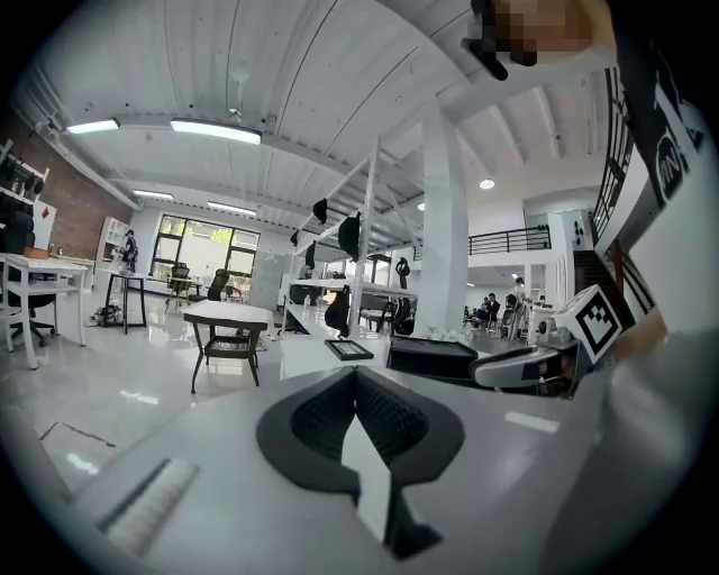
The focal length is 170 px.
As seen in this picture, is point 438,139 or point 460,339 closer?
point 460,339

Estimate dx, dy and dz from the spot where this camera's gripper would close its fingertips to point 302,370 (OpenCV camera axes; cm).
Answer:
(-13.2, 14.8, 25.5)

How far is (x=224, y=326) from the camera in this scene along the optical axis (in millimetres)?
1009

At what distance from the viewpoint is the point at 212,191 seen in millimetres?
2773

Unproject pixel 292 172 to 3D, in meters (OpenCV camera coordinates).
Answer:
(-1.133, -2.041, 2.629)

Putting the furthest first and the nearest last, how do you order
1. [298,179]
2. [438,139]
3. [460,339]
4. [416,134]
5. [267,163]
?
[298,179]
[267,163]
[416,134]
[438,139]
[460,339]

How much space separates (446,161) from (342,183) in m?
0.83

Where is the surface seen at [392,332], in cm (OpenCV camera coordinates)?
(43.3, 56.0, 190.3)

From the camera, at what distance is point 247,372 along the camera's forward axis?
5.051 ft

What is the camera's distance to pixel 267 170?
2.54 metres

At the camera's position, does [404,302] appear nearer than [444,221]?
No

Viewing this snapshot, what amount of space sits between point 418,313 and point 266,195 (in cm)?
415.3

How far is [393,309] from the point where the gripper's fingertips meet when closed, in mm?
1902

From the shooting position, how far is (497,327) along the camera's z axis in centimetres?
455.5

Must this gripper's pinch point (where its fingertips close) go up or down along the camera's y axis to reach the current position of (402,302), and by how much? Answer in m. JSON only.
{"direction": "down", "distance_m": 0.142}

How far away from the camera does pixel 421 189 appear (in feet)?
4.02

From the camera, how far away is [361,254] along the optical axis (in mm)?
863

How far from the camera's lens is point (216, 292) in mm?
2902

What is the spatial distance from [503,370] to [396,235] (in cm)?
125.4

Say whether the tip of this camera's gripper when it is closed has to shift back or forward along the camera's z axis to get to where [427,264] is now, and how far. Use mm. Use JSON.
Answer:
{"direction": "forward", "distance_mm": 916}

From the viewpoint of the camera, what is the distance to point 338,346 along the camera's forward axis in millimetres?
551

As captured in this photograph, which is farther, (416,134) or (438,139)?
(416,134)

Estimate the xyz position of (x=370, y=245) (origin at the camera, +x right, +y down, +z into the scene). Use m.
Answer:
(0.144, -0.390, 1.630)

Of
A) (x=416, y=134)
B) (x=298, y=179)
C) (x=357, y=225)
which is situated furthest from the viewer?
(x=298, y=179)

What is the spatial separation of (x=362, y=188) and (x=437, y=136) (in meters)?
0.77

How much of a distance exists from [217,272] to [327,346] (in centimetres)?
382.9

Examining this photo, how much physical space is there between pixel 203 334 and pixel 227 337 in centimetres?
148.1
